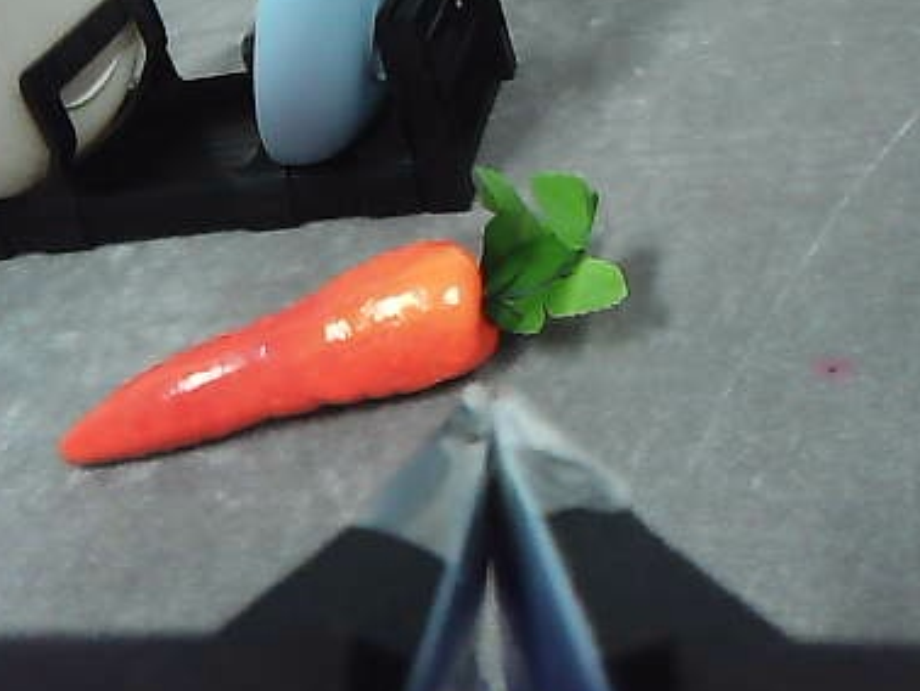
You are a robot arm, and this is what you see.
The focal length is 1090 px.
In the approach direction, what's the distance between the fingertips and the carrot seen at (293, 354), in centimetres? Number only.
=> 16.9
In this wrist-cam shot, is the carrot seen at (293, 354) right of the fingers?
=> No
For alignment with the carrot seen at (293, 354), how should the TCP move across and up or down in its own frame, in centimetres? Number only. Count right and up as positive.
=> (-5.8, -8.2)
